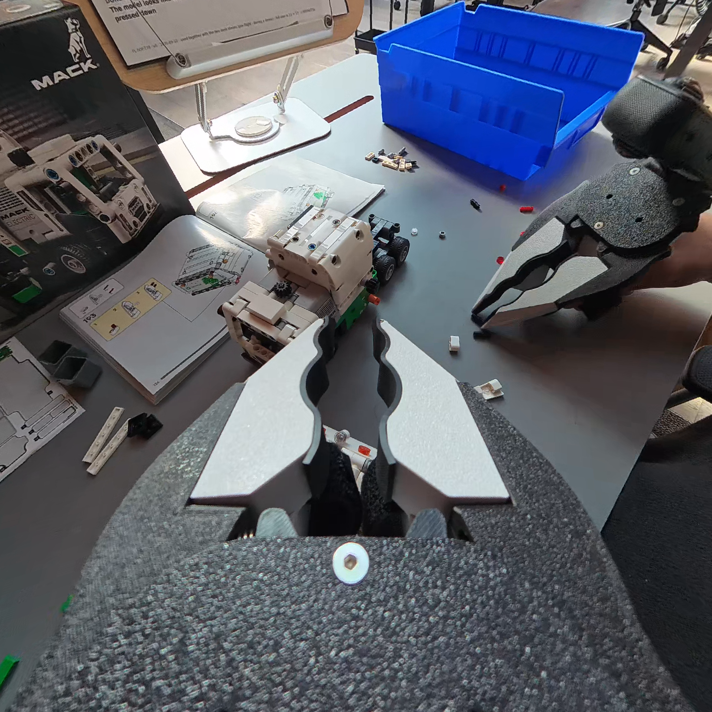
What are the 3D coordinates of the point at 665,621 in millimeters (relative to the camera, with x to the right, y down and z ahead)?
(179, 154, 173)

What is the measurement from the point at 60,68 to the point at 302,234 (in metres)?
0.257

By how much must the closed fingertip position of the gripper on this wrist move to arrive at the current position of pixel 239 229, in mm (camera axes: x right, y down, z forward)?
(-144, -142, 217)

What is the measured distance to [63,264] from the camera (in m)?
0.320

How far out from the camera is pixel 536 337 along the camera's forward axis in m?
0.288

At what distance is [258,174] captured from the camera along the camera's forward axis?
43.3 cm

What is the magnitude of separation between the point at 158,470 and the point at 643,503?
305 millimetres

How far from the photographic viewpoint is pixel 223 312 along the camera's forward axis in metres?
0.239

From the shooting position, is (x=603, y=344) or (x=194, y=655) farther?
(x=603, y=344)

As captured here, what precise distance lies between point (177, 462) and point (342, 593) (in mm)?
48

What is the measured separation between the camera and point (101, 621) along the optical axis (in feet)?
0.152

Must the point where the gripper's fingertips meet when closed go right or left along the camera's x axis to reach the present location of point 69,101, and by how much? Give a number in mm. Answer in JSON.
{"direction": "left", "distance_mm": 254}

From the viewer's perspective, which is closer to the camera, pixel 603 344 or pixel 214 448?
pixel 214 448

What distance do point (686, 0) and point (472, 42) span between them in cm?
428.6

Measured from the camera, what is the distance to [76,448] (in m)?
0.255

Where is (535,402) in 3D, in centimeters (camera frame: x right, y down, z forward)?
(15.4, 4.0, 25.7)

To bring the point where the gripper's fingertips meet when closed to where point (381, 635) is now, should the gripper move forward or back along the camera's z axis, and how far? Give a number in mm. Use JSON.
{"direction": "back", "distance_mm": 111}

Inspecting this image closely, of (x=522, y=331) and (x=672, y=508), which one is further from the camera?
(x=522, y=331)

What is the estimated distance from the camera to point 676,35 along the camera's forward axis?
2.335 m

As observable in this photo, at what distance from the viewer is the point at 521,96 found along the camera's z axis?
0.343 metres

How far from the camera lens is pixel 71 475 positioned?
245 millimetres

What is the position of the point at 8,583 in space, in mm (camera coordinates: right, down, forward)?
(-245, 160, 211)

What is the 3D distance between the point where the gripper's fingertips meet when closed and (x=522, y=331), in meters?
0.215

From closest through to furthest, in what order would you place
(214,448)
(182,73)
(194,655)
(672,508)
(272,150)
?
(194,655)
(214,448)
(672,508)
(182,73)
(272,150)

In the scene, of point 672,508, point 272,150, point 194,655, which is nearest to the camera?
point 194,655

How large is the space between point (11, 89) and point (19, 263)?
145mm

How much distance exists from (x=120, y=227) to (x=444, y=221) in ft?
1.263
